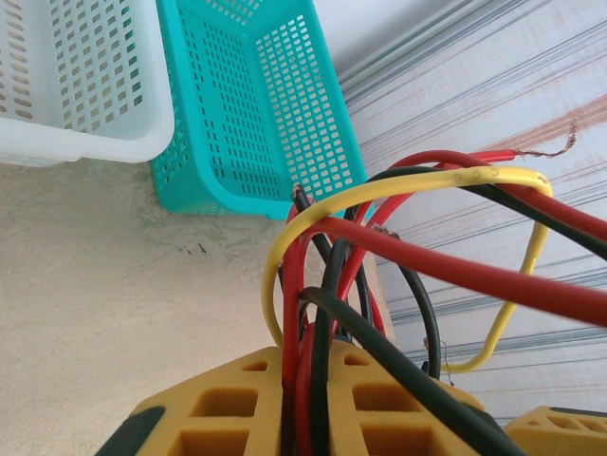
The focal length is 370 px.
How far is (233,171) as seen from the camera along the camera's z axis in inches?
16.85

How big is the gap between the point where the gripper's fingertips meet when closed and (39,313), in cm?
22.7

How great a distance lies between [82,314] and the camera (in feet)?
0.85

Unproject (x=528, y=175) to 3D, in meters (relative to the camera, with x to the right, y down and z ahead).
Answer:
(0.046, -0.010, 0.074)

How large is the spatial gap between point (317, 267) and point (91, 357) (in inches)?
11.84

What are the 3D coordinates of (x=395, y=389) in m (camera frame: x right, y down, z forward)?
(0.018, 0.031, 0.071)

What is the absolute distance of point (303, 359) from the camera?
0.242ft

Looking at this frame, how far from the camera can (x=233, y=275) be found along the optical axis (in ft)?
1.25

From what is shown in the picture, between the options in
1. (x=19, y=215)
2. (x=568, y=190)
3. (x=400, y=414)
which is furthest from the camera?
(x=568, y=190)

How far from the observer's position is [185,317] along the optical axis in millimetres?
323

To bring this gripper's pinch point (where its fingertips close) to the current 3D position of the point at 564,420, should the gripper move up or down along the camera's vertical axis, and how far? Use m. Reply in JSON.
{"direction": "down", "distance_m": 0.049}

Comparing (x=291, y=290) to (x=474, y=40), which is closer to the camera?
(x=291, y=290)

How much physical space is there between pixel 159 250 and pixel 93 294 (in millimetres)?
68

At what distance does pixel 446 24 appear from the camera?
648 millimetres

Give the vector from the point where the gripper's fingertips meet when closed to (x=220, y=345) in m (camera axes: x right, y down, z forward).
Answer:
(-0.074, 0.077, 0.249)

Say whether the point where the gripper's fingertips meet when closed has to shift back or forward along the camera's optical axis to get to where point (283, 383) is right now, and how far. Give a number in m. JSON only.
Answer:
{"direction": "back", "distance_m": 0.019}

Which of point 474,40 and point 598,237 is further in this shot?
point 474,40

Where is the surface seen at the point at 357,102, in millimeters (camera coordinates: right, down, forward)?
(119, -256, 767)

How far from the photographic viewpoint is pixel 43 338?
238 millimetres

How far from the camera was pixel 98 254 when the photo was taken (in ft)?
0.93

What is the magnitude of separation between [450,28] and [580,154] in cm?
30.6

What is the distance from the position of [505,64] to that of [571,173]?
0.21 metres

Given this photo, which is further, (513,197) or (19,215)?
(19,215)

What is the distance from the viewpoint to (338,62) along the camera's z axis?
792 mm

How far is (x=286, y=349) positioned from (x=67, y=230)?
0.851 feet

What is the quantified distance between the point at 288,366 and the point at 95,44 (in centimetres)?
29.7

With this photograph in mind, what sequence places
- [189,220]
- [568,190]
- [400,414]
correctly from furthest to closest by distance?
1. [568,190]
2. [189,220]
3. [400,414]
